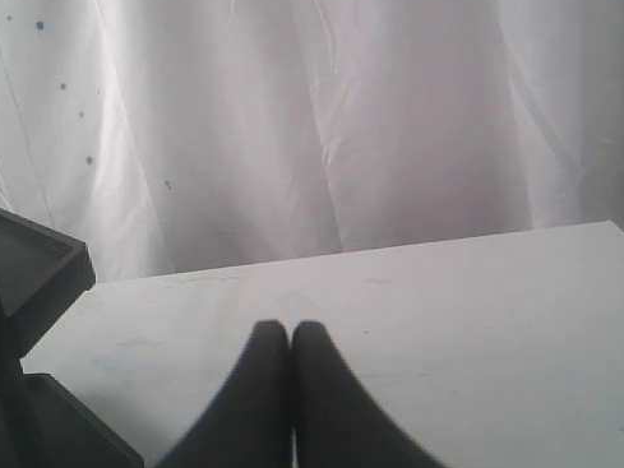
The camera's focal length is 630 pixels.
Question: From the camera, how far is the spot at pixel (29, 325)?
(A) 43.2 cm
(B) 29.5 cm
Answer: (B) 29.5 cm

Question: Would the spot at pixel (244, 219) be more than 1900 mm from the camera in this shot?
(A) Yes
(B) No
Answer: (B) No

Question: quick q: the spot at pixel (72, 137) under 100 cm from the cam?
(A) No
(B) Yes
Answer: (B) Yes

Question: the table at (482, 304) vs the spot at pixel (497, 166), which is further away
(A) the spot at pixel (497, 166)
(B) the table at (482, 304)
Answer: (A) the spot at pixel (497, 166)

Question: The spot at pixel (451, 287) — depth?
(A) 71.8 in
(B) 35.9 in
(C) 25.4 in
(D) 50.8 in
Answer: (C) 25.4 in

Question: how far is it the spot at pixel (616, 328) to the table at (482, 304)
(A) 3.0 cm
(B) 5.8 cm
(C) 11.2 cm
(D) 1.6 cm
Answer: (C) 11.2 cm

